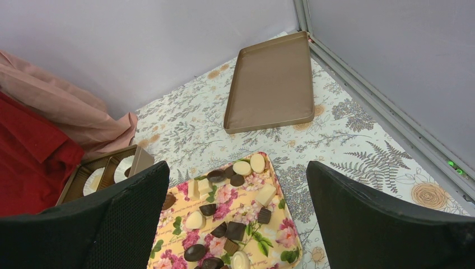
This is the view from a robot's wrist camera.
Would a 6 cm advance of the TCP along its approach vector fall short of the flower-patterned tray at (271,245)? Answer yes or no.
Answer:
No
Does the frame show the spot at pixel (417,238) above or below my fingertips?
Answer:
Below
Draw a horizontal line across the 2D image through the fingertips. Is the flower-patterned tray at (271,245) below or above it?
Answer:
Below
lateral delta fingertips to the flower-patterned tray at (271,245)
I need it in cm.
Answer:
Right by 4.9 cm
